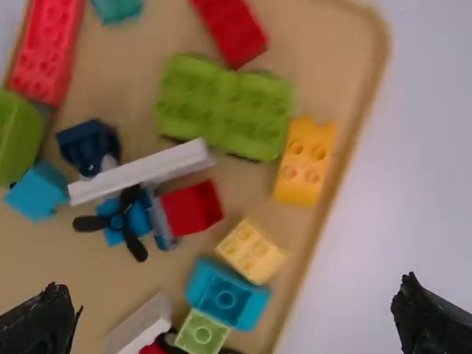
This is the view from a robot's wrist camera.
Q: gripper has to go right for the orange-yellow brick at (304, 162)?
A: Yes
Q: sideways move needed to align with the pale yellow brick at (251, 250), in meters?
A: 0.017 meters right
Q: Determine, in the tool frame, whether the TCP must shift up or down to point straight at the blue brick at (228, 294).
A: Down
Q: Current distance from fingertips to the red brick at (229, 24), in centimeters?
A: 20.0 centimeters
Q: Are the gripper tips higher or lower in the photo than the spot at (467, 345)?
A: Higher
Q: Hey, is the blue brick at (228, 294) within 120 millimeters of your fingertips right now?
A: No
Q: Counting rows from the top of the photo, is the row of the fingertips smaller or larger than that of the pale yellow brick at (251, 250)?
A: Larger
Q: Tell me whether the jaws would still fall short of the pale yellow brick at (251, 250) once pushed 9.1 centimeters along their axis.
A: Yes
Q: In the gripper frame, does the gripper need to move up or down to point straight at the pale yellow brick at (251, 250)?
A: Down
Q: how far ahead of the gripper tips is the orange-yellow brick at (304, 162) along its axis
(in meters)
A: 0.146 meters
